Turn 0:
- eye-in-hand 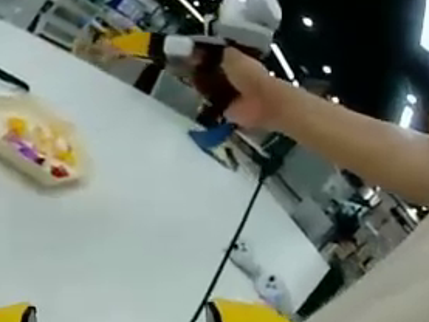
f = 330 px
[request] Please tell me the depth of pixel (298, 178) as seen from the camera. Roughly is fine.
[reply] 6.0 metres.
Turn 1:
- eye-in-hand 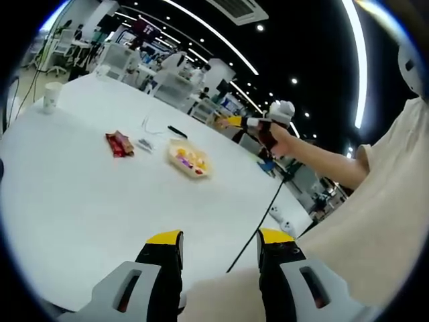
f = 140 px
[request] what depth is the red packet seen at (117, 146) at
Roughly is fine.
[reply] 0.3 metres.
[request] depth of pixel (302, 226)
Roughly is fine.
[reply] 0.9 metres.
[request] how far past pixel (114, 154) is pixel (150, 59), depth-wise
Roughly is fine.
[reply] 3.8 metres.
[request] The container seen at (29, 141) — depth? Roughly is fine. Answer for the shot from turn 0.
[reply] 0.5 metres.
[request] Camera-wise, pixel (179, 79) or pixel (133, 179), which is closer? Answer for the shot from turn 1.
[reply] Pixel (133, 179).
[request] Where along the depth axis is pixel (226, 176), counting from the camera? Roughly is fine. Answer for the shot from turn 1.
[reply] 0.7 metres.
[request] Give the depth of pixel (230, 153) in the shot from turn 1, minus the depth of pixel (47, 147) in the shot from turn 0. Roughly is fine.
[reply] 0.6 metres.
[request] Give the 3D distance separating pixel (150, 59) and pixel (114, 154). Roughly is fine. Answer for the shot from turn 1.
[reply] 6.2 metres.
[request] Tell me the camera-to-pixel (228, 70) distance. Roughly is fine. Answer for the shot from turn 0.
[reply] 0.4 metres.
